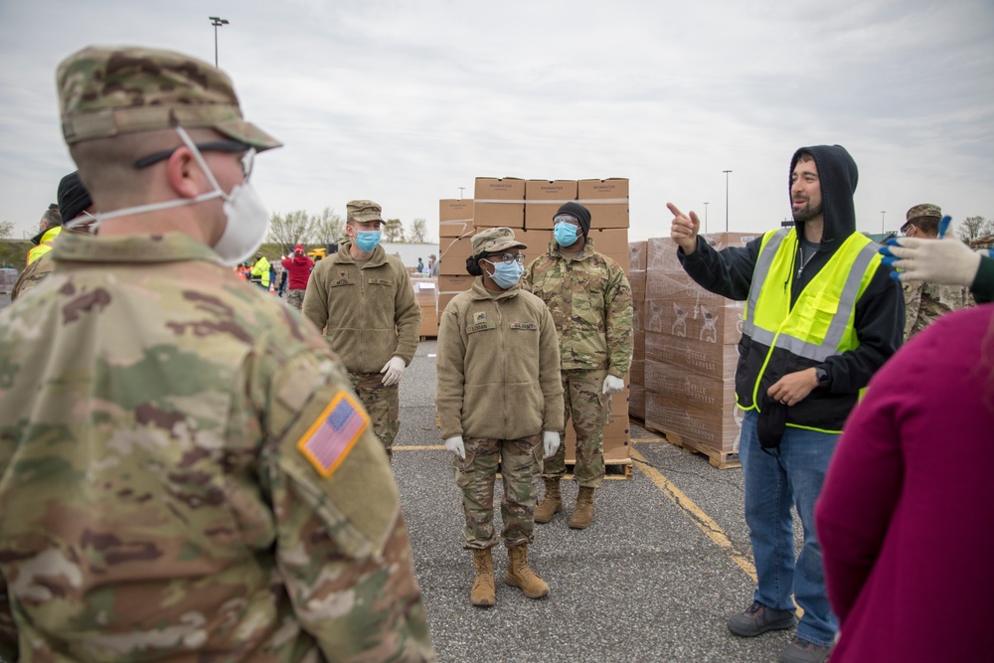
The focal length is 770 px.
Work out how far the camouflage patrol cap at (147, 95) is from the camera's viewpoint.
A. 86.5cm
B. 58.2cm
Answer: A.
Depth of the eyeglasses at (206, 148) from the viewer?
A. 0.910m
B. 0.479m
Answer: A.
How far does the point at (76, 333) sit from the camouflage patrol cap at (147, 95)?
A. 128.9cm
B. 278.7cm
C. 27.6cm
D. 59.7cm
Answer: C.
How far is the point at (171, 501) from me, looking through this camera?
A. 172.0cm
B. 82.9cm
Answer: B.
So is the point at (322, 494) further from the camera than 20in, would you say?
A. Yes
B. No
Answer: A.
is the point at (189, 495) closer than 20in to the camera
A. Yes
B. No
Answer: B.
